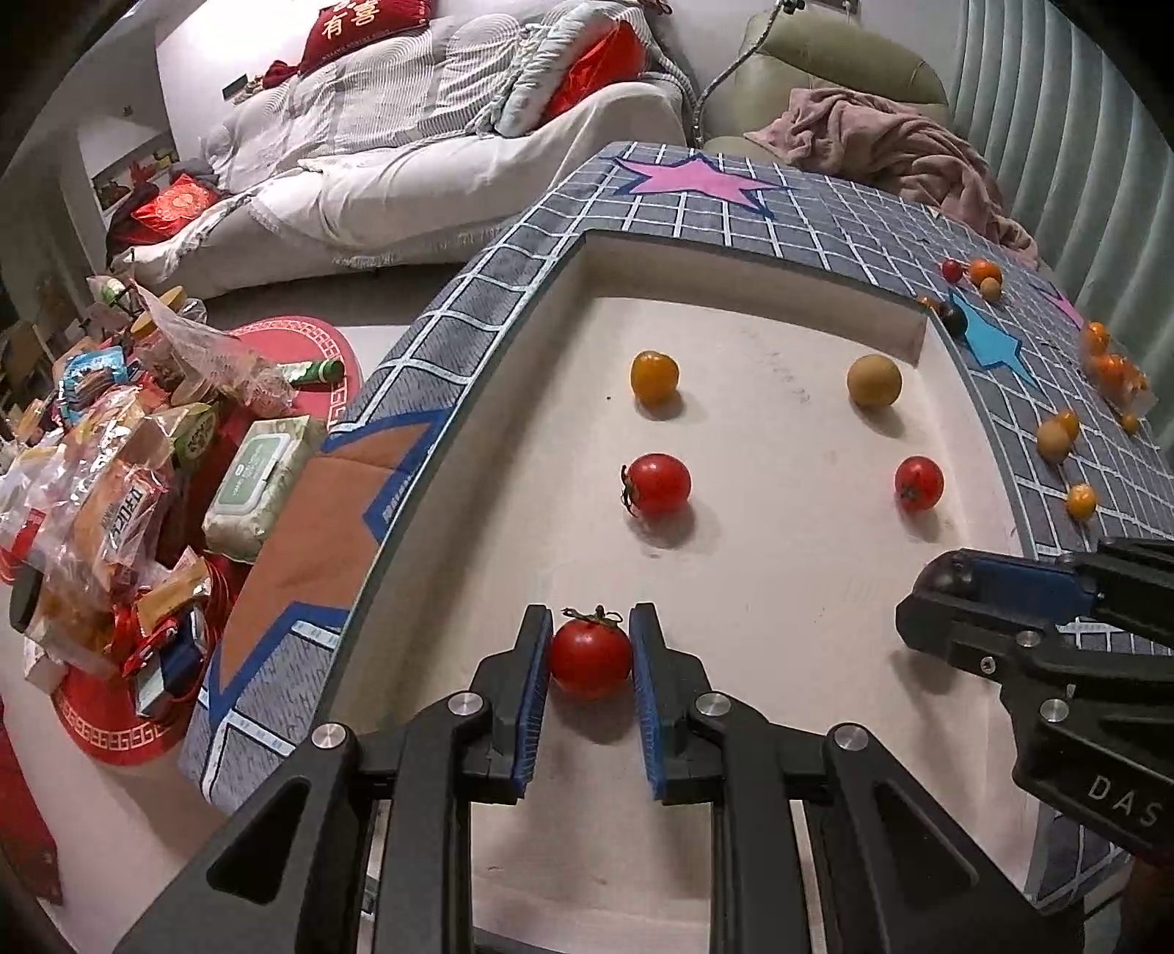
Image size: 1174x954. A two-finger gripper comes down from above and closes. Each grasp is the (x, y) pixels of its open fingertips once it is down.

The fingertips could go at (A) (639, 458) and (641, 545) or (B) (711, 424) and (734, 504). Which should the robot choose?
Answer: A

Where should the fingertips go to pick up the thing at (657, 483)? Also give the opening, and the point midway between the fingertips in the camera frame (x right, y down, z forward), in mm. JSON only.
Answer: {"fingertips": [[650, 572], [657, 439]], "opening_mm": 54, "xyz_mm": [21, -1, 150]}

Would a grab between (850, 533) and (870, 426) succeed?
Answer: No

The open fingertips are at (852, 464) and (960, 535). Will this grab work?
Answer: Yes

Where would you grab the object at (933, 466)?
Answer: [[903, 556], [907, 443]]

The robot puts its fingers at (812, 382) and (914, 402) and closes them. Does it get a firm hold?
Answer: Yes

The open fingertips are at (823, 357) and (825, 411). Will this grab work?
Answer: No

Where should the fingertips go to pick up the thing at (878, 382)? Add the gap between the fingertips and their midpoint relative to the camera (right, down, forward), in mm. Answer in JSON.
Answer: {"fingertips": [[808, 395], [919, 399]], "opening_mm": 70, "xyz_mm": [129, -49, 179]}

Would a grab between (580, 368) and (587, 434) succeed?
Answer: No

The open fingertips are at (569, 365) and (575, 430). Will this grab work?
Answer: No

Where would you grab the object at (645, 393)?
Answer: [[625, 349], [687, 434]]

